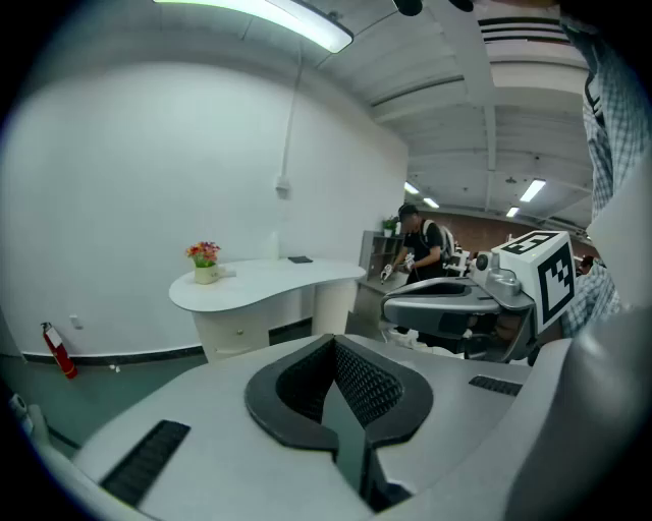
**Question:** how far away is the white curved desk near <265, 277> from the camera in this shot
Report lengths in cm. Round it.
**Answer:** 79 centimetres

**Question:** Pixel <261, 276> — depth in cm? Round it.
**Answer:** 80 centimetres

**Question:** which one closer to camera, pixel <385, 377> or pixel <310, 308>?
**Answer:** pixel <385, 377>

